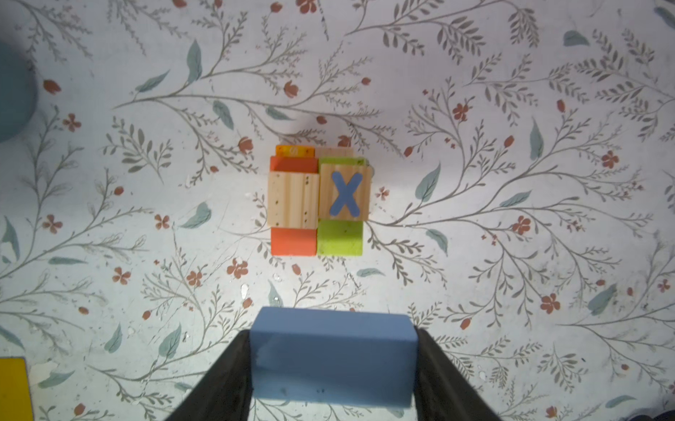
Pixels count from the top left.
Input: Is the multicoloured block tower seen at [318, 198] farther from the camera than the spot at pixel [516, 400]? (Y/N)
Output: N
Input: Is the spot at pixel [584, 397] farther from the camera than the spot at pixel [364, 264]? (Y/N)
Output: Y
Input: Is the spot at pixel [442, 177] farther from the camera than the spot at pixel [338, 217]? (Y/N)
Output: Y
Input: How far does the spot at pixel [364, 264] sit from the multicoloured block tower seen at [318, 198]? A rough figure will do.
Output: Just about 9 centimetres.
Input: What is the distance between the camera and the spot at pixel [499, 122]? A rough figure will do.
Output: 20 centimetres from the camera.
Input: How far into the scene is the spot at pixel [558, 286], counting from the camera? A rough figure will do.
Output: Close to 22 centimetres.
